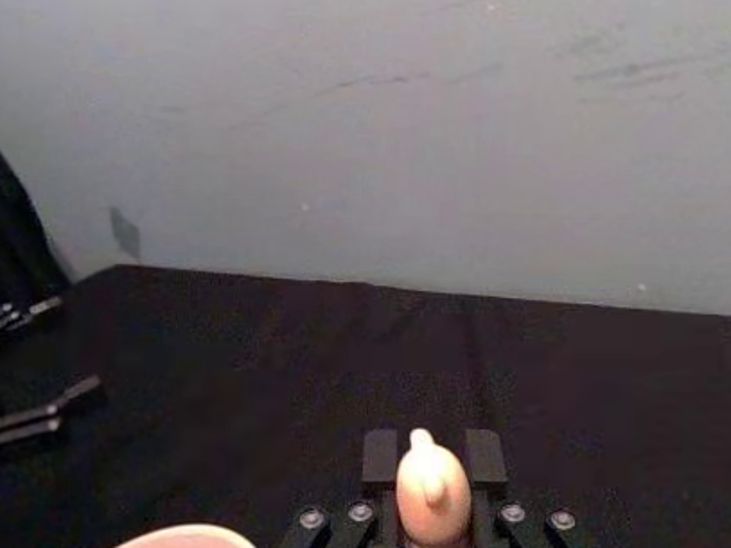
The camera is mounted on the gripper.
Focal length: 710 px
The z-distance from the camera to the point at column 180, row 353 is 64 centimetres.
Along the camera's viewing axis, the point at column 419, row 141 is 49 centimetres out.
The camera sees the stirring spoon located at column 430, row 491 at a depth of 14 centimetres.
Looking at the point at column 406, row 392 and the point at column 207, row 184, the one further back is the point at column 207, row 184.
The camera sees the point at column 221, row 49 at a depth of 56 centimetres.
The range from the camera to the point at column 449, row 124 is 47 centimetres.
